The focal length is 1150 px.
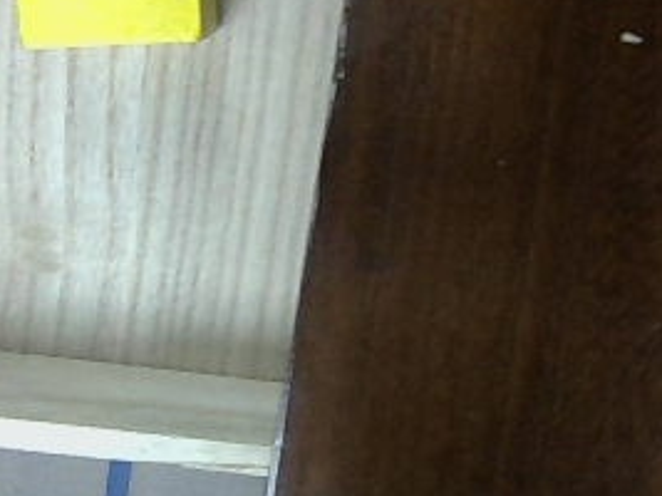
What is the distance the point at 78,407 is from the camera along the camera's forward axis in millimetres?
354

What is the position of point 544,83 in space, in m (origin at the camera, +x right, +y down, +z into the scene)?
(0.052, -0.041, 0.280)

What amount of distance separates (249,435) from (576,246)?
0.12 m

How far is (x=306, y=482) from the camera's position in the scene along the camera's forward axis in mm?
305

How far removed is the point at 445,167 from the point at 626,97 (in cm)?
4.8

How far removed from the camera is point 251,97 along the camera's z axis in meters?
0.37

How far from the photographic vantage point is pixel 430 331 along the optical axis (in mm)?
296

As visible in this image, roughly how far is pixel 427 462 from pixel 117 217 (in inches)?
5.37

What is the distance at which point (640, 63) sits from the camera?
0.28 m

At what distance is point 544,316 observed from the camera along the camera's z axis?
0.30 m

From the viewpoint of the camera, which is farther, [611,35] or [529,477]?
[529,477]

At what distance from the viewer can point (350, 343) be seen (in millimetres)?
296

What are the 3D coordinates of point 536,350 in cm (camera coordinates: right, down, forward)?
(5.3, 2.7, 29.8)

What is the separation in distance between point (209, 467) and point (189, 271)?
0.07 meters

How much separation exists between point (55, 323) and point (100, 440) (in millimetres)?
59

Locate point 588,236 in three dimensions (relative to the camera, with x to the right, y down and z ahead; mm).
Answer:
(66, -3, 291)

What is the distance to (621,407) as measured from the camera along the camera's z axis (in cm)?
30.3

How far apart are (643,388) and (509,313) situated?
0.137 ft

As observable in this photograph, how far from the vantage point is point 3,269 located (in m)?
0.38

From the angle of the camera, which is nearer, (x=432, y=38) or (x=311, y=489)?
(x=432, y=38)
